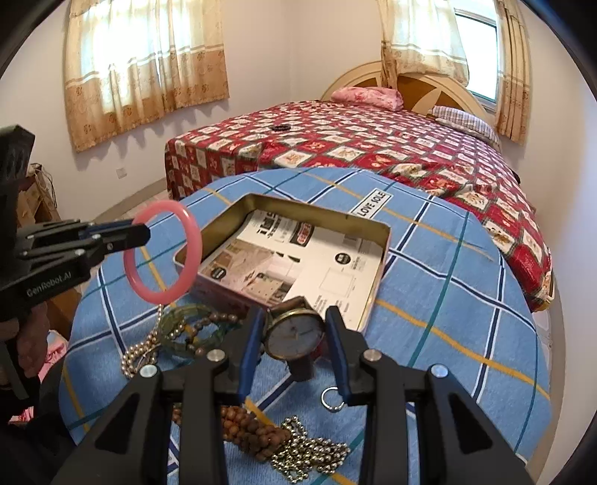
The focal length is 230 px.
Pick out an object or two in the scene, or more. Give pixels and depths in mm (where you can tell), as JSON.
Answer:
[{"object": "box", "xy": [381, 252]}, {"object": "round watch", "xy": [297, 334], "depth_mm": 111}, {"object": "pearl necklace", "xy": [142, 354]}, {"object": "small ring", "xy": [332, 399]}, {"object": "metal bead chain", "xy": [310, 451]}, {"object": "green bangle", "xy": [179, 321]}]

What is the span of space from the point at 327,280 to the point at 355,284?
0.101ft

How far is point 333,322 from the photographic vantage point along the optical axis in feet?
0.32

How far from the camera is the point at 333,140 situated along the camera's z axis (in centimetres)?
62.6

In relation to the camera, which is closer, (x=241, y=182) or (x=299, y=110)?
(x=241, y=182)

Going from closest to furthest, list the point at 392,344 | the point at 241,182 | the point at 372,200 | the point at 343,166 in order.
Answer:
1. the point at 392,344
2. the point at 372,200
3. the point at 241,182
4. the point at 343,166

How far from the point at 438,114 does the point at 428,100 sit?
0.39 meters

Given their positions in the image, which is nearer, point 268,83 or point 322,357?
point 322,357

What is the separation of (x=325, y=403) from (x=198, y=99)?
223.2cm

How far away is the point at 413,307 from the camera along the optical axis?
8.21 inches

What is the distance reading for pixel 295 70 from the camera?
2094 mm

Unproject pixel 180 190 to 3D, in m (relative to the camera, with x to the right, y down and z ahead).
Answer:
(-0.632, -0.366, 1.156)

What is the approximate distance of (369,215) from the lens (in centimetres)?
32.6

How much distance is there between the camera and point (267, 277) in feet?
0.83

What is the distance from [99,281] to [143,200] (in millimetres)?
1910

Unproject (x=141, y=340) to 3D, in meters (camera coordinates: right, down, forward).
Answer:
(-0.156, 0.089, 0.189)

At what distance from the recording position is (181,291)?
0.467 ft

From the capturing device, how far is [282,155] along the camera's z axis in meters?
0.58
